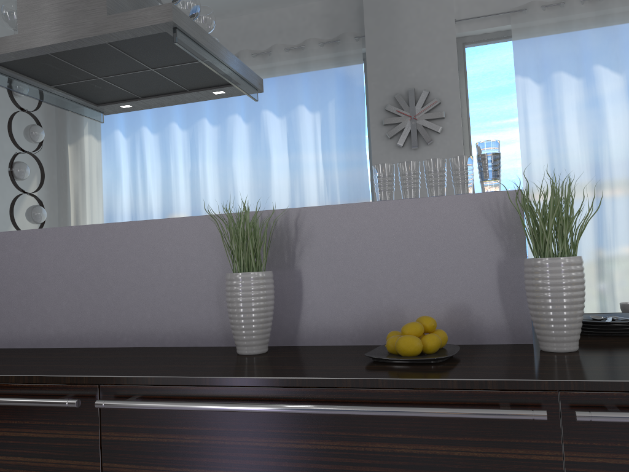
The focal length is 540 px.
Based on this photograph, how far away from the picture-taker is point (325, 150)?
4.80 m

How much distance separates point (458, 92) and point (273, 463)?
382 cm

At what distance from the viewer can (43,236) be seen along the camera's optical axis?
2.05 m

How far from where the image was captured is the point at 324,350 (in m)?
1.65

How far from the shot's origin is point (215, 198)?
5070 millimetres

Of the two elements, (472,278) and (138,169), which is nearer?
(472,278)

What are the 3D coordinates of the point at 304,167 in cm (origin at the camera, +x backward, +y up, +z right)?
(-490, 62, -9)

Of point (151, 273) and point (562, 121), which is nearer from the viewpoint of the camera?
point (151, 273)

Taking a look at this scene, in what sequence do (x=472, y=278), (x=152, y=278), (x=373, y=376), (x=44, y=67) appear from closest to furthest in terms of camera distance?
(x=373, y=376) → (x=472, y=278) → (x=152, y=278) → (x=44, y=67)

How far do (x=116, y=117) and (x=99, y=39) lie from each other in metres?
3.57

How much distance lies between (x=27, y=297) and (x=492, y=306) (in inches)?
65.7

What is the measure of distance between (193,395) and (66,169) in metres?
4.95

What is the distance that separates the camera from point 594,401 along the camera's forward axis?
1.09 metres

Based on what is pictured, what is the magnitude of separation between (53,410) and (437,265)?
3.76ft

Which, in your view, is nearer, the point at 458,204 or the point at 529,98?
the point at 458,204

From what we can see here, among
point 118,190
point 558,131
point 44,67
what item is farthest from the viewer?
point 118,190

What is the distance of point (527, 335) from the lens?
5.14ft

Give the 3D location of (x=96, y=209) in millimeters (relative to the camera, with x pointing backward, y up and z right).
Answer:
(-5455, 261, -2187)

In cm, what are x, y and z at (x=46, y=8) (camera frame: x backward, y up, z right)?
(-216, 90, -106)

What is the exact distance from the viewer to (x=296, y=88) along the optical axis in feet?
16.2

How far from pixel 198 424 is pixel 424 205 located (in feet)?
2.93

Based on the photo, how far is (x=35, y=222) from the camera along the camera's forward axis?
4485 millimetres

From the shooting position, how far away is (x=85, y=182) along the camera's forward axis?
218 inches
